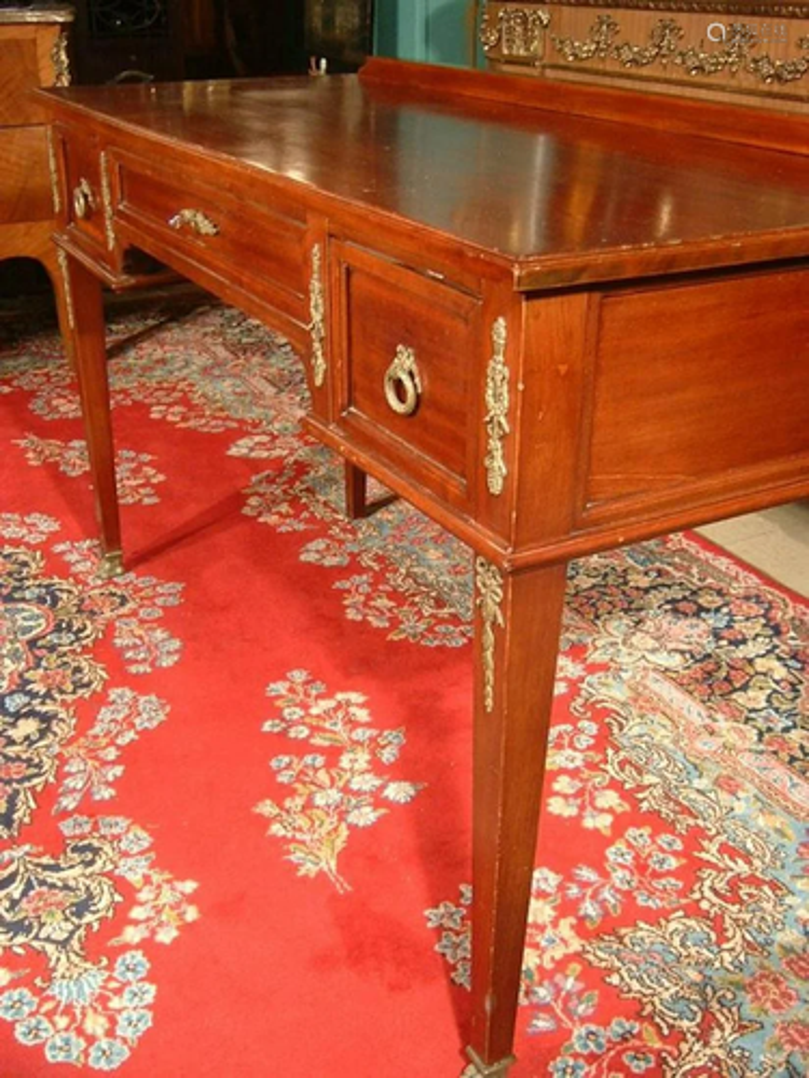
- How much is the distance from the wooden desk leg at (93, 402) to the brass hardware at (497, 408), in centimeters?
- 151.1 centimeters
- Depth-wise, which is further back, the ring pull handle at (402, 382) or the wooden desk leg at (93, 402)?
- the wooden desk leg
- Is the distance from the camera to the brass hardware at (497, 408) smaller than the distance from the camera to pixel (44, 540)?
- yes
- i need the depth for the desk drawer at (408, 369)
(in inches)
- 69.5 inches
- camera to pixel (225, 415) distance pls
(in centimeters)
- 402.1 centimeters
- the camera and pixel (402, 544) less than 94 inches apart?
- no
